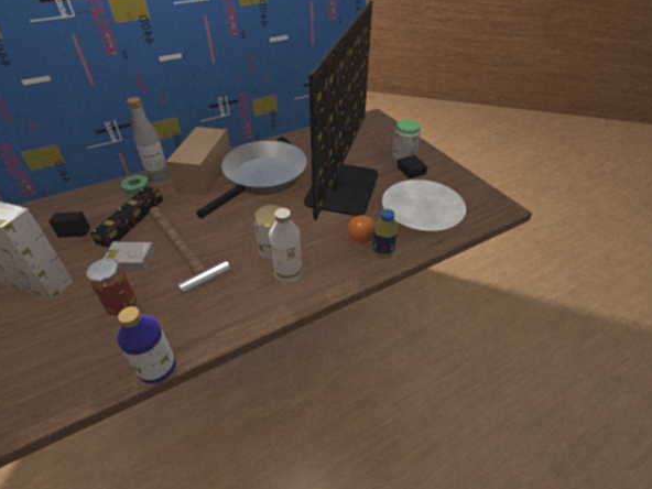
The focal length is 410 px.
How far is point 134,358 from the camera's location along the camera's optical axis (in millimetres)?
667

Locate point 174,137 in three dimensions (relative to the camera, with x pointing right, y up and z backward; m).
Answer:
(-0.491, 0.349, -1.332)

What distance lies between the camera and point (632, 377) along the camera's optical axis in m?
1.644

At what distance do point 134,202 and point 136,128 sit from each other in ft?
0.636

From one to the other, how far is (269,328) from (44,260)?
1.531 feet

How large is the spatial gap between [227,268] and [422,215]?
1.657 ft

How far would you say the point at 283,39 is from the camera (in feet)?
4.312

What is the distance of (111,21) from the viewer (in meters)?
1.064

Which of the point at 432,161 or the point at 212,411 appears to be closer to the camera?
the point at 432,161

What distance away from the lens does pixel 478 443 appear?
146.4 cm

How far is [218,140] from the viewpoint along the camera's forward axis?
3.771ft

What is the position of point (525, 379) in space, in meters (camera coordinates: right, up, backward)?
(0.802, -0.540, -1.640)

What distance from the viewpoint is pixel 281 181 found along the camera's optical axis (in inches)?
45.88

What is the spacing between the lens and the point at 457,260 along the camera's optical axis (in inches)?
83.55

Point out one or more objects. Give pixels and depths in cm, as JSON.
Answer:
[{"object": "plate", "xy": [424, 205], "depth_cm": 108.3}, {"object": "bottle", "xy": [384, 235], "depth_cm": 89.4}, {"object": "box", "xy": [18, 250], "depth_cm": 76.3}, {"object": "jar", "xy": [405, 138], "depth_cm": 118.6}]

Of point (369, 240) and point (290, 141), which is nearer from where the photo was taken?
point (369, 240)

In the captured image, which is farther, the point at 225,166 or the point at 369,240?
the point at 225,166

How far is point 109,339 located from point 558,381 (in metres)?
1.628
